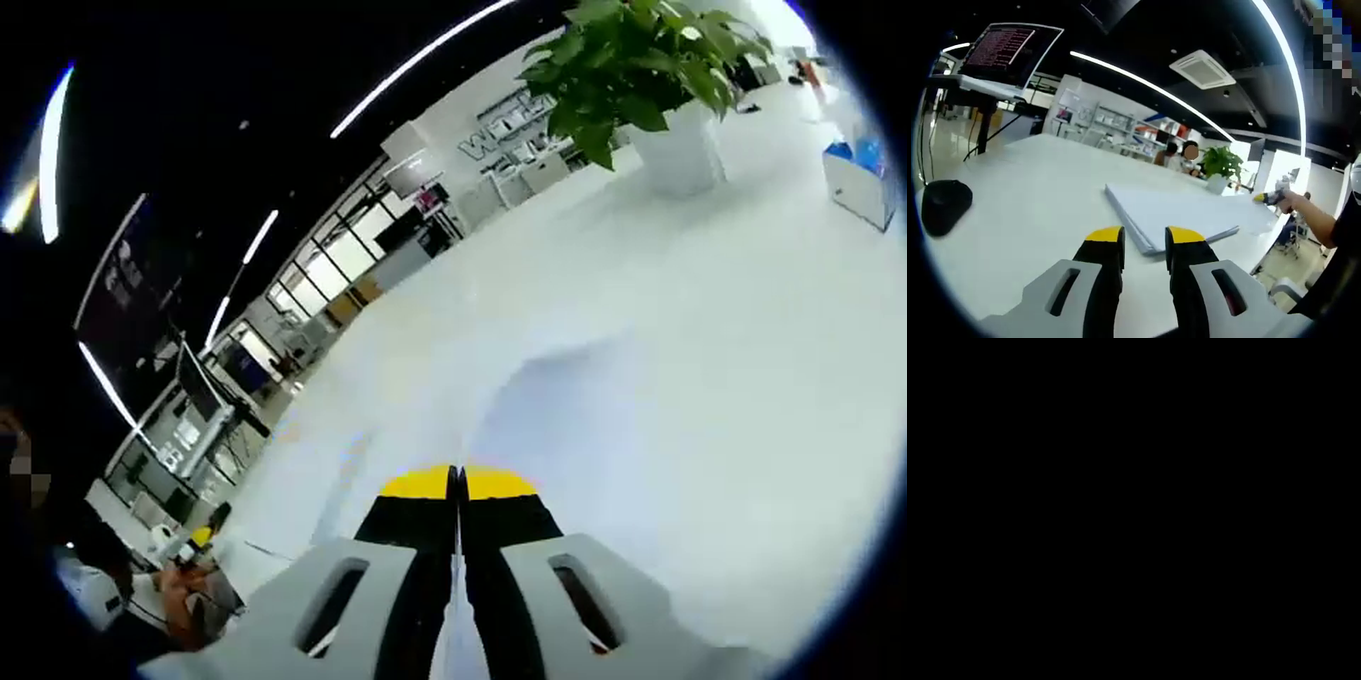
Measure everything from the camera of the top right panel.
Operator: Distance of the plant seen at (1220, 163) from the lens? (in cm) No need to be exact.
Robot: 88
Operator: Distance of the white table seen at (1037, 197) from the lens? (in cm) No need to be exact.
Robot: 19
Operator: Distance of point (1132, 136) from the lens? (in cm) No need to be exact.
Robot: 551
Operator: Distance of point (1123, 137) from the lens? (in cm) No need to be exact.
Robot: 547
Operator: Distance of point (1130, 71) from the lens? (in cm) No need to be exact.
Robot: 324
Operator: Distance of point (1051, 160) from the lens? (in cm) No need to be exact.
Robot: 40
